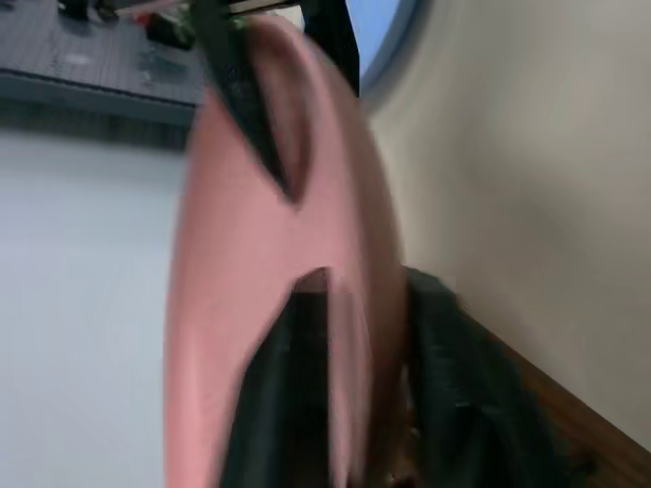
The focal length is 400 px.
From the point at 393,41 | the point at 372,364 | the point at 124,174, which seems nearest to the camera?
the point at 372,364

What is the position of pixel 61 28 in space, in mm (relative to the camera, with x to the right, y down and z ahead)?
(-643, -531, 961)

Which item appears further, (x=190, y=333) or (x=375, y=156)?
(x=190, y=333)

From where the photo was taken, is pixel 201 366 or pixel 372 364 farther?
pixel 201 366

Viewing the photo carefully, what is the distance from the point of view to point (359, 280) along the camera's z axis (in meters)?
0.07

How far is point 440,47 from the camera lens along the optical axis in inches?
9.76

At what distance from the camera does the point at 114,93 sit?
33.54 inches

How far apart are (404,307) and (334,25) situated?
11.8cm

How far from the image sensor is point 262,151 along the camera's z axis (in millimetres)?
129

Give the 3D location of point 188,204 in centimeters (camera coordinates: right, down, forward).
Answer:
(-7.9, -2.4, 23.0)

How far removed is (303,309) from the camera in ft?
0.24

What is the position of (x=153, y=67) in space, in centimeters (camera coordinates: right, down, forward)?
(-42.2, -43.8, 96.8)

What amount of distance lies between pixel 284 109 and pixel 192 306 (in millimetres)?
140

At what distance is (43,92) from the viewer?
81.5 cm

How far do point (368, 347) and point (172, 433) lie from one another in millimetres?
204

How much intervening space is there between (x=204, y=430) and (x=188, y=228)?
0.368ft

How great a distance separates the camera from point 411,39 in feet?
0.90

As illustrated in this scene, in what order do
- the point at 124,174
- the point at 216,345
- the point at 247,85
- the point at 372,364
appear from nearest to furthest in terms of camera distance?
1. the point at 372,364
2. the point at 247,85
3. the point at 216,345
4. the point at 124,174

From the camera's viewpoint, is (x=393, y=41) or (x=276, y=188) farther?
(x=393, y=41)

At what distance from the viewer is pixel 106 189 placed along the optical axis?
88.6cm

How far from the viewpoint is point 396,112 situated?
0.28m

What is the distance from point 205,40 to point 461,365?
11.5 centimetres
